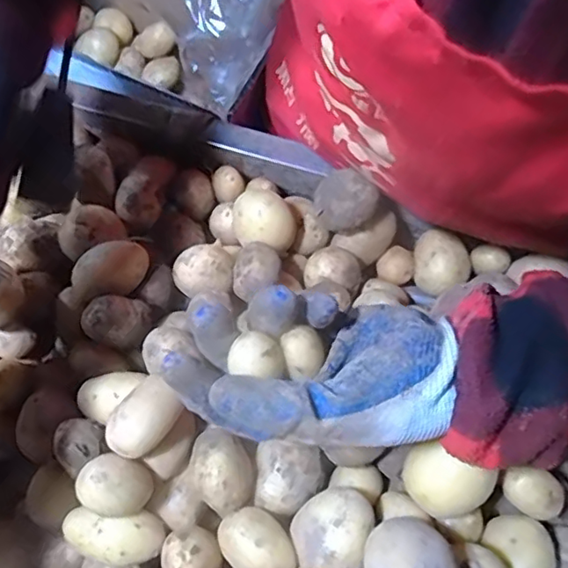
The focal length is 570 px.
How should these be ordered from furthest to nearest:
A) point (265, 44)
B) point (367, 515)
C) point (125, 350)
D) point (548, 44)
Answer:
point (265, 44) → point (125, 350) → point (367, 515) → point (548, 44)

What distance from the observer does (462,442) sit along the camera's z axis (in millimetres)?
283

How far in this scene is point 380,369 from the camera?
0.28 meters

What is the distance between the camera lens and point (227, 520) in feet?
1.14

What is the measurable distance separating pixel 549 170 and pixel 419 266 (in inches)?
9.19

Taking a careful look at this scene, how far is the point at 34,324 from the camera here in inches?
16.45

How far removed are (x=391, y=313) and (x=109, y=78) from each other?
350 millimetres

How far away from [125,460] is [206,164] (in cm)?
26.5

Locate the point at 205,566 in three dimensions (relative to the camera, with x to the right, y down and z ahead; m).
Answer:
(-0.047, 0.171, 0.334)

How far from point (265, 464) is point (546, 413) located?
0.17 metres

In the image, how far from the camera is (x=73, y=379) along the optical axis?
40.1 cm

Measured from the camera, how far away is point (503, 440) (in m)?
0.29

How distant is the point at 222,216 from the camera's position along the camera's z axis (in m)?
0.48

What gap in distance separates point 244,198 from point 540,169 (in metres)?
0.24

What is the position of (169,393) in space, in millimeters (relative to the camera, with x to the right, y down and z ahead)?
(-71, 68, 348)

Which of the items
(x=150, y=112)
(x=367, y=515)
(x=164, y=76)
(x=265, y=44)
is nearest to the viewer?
(x=367, y=515)

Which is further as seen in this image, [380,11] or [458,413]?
[458,413]

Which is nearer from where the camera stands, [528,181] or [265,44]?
[528,181]

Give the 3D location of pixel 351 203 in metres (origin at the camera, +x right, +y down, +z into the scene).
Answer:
(0.049, -0.059, 0.440)

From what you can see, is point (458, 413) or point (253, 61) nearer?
point (458, 413)

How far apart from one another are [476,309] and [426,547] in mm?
127

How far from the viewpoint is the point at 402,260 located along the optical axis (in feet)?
1.60

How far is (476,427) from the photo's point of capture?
273mm
